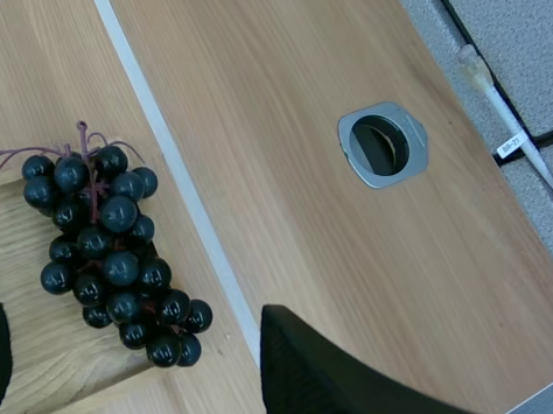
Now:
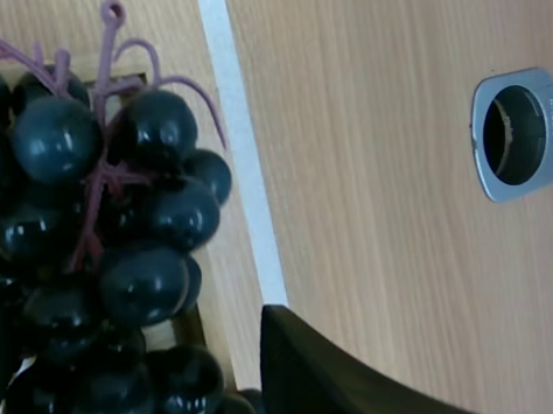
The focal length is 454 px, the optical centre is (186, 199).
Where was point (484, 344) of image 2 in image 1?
[398, 286]
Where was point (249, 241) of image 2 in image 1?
[196, 230]
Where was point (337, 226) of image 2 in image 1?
[254, 216]
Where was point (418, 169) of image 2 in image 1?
[306, 176]
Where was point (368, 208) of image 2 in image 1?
[273, 203]
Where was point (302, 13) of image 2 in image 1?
[205, 107]
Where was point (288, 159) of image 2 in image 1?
[212, 182]
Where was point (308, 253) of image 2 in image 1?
[237, 234]
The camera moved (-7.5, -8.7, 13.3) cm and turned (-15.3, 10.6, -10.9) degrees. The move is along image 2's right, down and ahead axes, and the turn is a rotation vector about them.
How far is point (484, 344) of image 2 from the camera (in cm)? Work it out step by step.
Same point in image 1: (398, 286)
Lens distortion: small
Without the rotation = (398, 286) rotated by (15.3, -10.6, 10.9) degrees = (292, 190)
Disparity in x = 292 - 484 = -192 px
Pixels from centre = 292 - 186 = 106 px
Depth = (focal length * move right - pixels from centre * move ahead) / disparity = (454 * (-7.5) - 106 * 13.3) / (-192) = (-3405 - 1409.8) / (-192) = -4814.8 / (-192) = 25.1 cm
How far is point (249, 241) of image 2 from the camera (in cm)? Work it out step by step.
Same point in image 1: (196, 230)
Lens distortion: small
Without the rotation = (196, 230) rotated by (15.3, -10.6, 10.9) degrees = (116, 101)
Disparity in y = 101 - 241 = -140 px
Pixels from centre = 101 - 199 = -98 px
Depth = (focal length * move down - pixels from centre * move ahead) / disparity = (454 * (-8.7) - (-98) * 13.3) / (-140) = (-3949.8 - (-1303.4)) / (-140) = -2646.4 / (-140) = 18.9 cm
